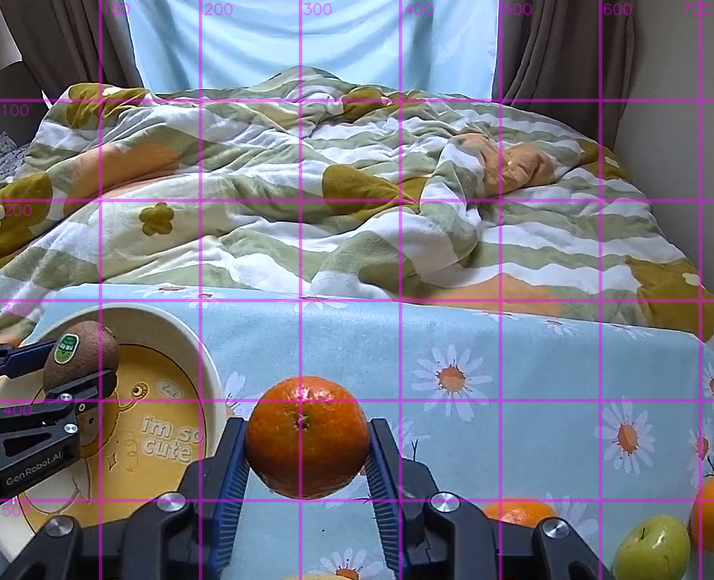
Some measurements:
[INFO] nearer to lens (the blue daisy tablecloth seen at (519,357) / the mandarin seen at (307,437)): the mandarin
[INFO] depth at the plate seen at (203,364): 8.0 inches
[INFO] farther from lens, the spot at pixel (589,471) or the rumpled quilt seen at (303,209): the rumpled quilt seen at (303,209)
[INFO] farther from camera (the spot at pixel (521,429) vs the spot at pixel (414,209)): the spot at pixel (414,209)
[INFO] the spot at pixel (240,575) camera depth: 6.1 inches
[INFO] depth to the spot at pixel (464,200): 24.4 inches
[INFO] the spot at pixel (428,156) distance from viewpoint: 29.9 inches
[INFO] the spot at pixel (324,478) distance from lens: 3.7 inches
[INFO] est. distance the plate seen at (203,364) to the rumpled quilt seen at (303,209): 18.3 inches
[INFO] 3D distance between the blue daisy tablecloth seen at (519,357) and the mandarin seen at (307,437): 8.1 inches
